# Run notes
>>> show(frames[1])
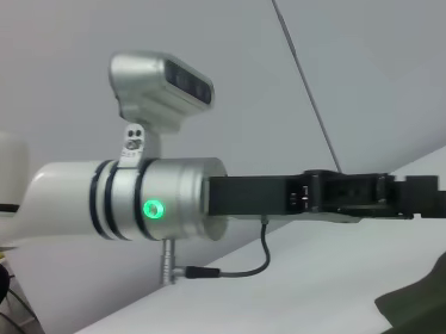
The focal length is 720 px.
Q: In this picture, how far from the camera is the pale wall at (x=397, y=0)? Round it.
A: 88 cm.
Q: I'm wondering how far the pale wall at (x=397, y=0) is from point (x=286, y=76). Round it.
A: 17 cm.
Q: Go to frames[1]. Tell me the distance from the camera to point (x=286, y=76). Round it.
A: 87 cm.
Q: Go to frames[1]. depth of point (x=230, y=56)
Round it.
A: 85 cm.
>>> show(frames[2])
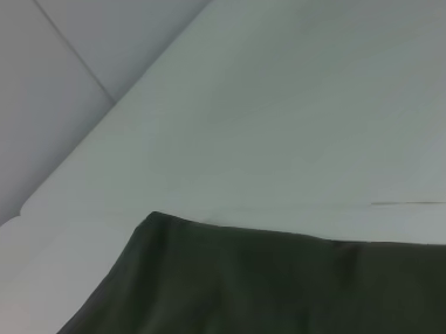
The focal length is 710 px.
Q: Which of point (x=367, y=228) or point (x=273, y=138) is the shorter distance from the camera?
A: Point (x=367, y=228).
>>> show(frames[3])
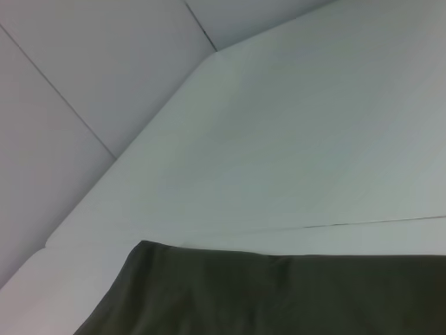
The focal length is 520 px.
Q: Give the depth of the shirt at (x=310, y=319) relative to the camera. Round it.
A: 40 cm.
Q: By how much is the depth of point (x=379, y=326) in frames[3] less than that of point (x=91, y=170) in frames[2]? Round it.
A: 52 cm.
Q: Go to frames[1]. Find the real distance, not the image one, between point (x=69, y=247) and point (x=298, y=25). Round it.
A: 38 cm.
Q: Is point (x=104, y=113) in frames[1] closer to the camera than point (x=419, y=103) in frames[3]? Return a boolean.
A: False
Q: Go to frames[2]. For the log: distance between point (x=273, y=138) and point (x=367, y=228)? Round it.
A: 20 cm.
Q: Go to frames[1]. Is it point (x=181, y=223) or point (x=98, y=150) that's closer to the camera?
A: Point (x=181, y=223).
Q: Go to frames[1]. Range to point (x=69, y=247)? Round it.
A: 87 cm.
